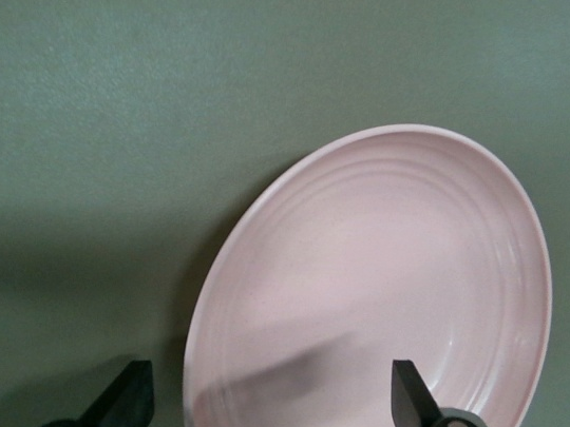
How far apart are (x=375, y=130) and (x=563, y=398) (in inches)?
9.79

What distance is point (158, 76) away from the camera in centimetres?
15.3

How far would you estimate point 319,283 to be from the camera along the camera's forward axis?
18.4 centimetres

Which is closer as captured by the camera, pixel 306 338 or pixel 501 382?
pixel 306 338

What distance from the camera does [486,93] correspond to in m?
0.220

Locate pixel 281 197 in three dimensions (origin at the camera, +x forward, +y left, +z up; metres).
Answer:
(0.161, 0.001, 0.006)

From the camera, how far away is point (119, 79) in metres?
0.148

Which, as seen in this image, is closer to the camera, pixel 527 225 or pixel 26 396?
pixel 26 396

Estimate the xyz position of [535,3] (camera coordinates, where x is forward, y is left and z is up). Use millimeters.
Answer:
(228, -144, 121)

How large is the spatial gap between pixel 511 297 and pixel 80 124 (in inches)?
8.89

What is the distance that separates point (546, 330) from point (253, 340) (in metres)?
0.164

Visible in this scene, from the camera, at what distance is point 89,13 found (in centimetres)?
14.3

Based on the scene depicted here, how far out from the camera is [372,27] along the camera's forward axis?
7.37 inches

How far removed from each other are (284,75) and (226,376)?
0.419 feet

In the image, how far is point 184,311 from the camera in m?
0.165

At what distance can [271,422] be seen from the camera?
0.595 feet

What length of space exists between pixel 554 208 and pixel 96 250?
0.261 m

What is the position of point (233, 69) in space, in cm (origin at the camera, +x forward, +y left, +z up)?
(16.4, 2.0, 5.8)

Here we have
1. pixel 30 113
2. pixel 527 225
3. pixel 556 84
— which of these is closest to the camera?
pixel 30 113

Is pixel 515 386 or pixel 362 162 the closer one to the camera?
pixel 362 162

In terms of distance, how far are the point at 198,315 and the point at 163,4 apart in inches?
4.47

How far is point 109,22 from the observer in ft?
0.477

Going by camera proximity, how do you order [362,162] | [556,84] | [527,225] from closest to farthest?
[362,162]
[527,225]
[556,84]
